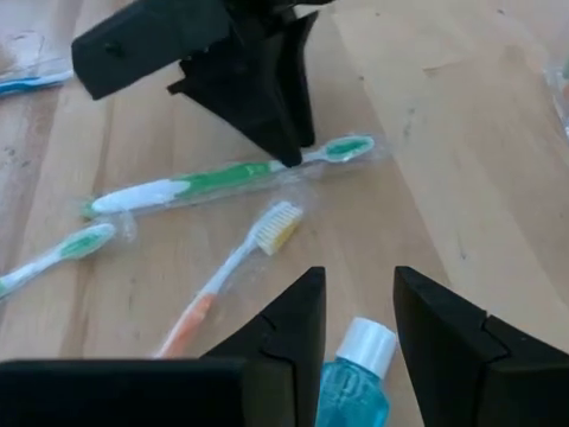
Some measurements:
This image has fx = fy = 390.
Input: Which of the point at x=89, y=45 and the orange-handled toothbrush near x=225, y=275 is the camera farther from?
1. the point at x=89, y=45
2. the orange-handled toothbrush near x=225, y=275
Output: 2. the orange-handled toothbrush near x=225, y=275
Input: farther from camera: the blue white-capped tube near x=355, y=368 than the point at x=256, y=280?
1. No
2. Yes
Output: 1. No
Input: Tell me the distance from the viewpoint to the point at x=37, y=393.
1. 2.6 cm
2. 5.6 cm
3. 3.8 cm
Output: 3. 3.8 cm
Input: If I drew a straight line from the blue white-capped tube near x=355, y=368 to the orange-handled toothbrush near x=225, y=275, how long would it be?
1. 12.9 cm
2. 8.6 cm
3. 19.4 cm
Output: 2. 8.6 cm
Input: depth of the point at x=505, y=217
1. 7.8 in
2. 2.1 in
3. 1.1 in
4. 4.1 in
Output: 1. 7.8 in
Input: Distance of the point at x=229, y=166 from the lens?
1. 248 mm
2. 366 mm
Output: 1. 248 mm
